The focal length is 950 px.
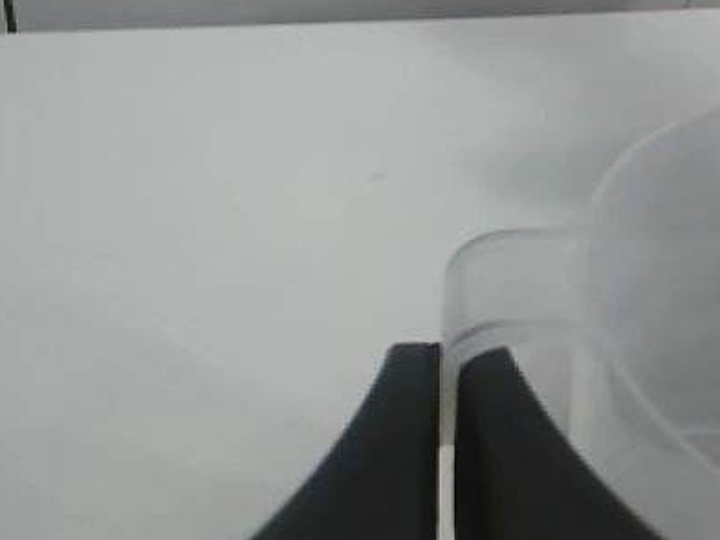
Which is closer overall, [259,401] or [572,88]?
[259,401]

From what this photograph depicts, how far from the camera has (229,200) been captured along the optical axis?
1.094 ft

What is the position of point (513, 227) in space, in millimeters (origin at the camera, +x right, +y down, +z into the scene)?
(55, -15, 338)

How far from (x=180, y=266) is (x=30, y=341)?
0.049m

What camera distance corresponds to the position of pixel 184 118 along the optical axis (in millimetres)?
367

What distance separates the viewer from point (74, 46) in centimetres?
39.4

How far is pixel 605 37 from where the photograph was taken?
0.456 metres

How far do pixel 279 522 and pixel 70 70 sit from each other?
333mm

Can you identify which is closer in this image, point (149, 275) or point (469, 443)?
point (469, 443)

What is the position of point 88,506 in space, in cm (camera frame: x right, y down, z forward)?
(-6.5, 5.6, 24.4)

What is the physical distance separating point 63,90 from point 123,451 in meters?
0.171

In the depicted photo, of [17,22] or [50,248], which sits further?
[17,22]

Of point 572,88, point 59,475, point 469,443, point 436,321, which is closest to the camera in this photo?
point 469,443

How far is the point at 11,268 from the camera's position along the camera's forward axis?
0.300 m

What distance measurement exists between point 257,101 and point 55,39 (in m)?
0.089

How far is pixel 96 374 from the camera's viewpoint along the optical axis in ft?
0.897

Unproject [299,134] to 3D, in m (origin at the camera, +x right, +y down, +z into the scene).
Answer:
(-0.023, -0.052, 0.366)

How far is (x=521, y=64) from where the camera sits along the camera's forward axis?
0.426 m

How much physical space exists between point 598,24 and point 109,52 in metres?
0.236

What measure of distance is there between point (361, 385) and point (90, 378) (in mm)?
74

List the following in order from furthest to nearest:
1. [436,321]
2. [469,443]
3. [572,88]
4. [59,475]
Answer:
[572,88], [436,321], [59,475], [469,443]

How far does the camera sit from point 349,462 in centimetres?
9.2

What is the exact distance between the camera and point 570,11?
56.2cm
